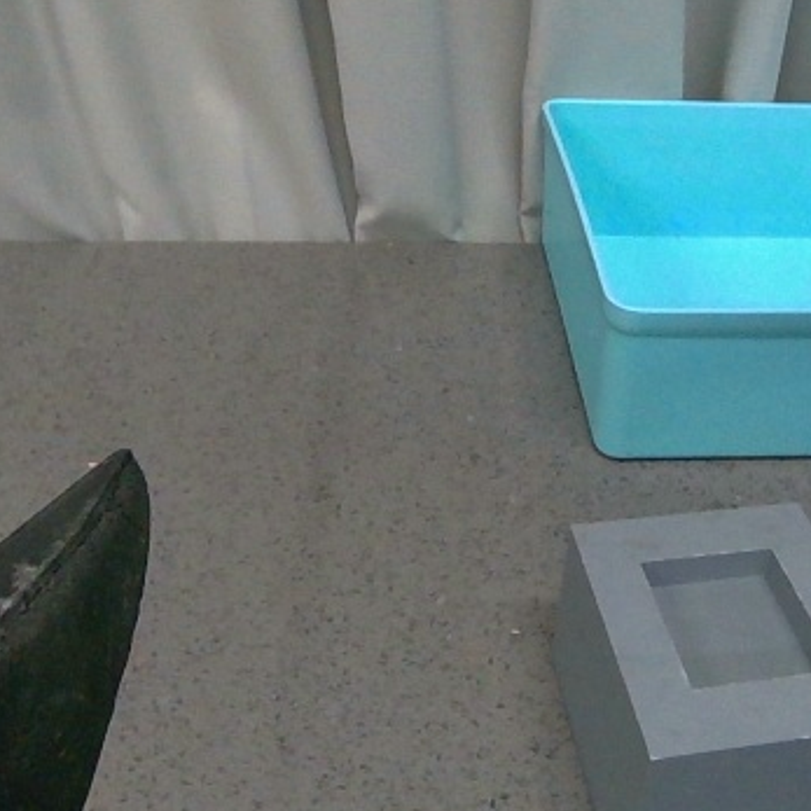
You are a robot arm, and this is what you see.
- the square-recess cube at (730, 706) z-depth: 0.282 m
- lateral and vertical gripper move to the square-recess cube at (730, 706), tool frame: 0.079 m to the right; 0.181 m down
